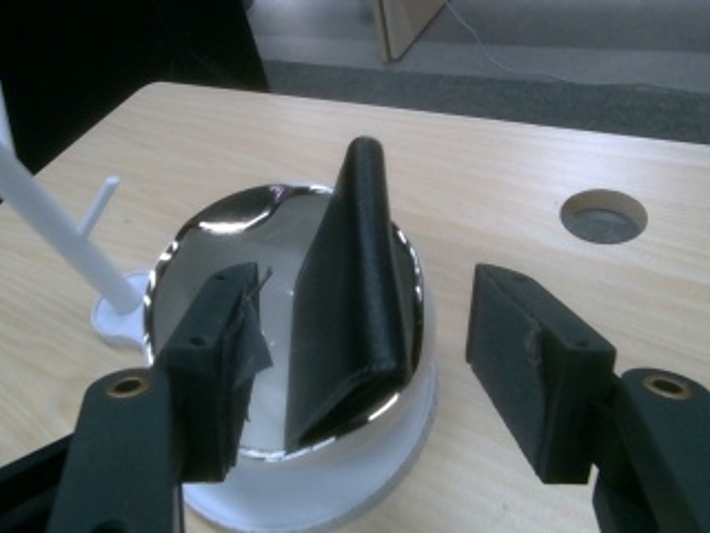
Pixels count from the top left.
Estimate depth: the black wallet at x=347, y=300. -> Approximately 6 inches
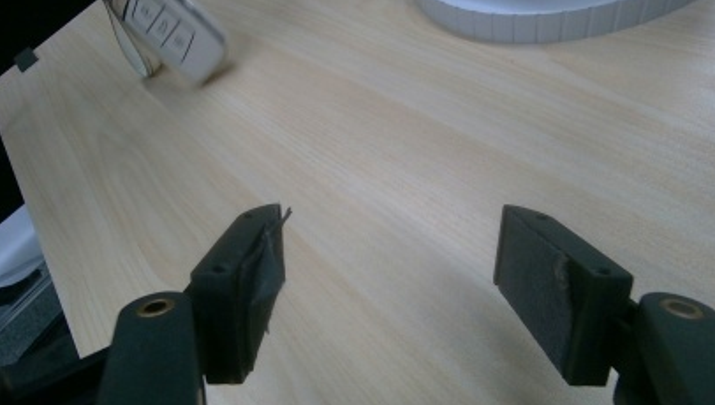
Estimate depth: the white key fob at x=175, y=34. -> Approximately 9 inches
